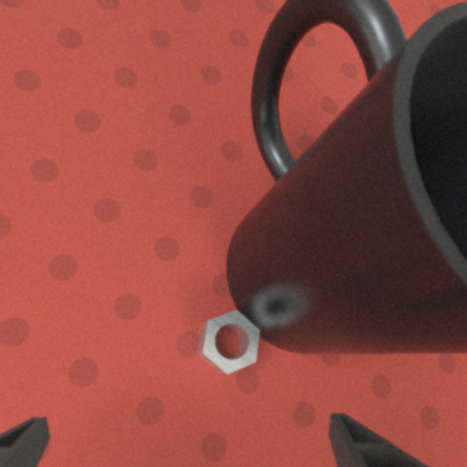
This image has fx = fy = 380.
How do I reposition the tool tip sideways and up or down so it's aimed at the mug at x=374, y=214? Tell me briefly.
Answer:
Correction is 0.034m right and 0.051m up.
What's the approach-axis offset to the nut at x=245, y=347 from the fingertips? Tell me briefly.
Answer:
About 0.048m along the axis.
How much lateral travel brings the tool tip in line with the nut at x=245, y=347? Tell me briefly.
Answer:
Probably 0.015m right.
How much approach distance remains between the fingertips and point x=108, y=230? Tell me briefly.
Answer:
Close to 0.063m.
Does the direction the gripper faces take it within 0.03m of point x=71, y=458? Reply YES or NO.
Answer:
NO
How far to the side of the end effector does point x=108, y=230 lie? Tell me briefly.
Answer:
It's 0.034m left.
